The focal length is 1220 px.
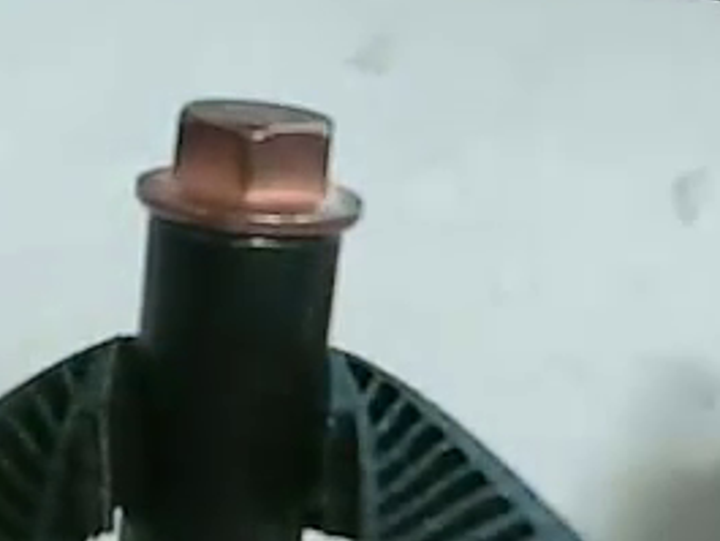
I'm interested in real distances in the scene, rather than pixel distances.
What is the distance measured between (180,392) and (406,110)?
0.303 meters

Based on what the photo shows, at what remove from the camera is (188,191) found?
120 mm

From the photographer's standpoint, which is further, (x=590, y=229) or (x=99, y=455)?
(x=590, y=229)

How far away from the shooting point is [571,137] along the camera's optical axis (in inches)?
16.21

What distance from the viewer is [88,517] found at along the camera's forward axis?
0.381ft

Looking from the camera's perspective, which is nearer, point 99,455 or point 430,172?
point 99,455

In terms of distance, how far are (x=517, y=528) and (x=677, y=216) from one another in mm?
298

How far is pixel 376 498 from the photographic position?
0.108 metres

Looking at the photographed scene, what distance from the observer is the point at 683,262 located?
0.371m

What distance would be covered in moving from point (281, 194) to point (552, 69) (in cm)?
33.8

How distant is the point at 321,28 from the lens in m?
0.449

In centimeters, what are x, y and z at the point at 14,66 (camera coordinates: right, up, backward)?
(-12.0, 7.1, -41.6)

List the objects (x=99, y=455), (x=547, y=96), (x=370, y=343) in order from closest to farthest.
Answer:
(x=99, y=455) → (x=370, y=343) → (x=547, y=96)

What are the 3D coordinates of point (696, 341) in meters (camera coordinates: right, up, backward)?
(0.092, -0.019, -0.348)

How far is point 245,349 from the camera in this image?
0.394 ft

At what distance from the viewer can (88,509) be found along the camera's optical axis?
0.116 meters

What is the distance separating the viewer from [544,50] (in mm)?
450

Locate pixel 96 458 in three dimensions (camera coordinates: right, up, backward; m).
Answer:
(-0.025, -0.018, -0.117)

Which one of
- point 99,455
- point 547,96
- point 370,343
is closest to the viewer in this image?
point 99,455

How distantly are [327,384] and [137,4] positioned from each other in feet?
1.158

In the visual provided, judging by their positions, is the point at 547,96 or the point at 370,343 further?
the point at 547,96

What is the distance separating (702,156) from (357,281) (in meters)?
0.133

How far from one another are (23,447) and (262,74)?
32.6cm
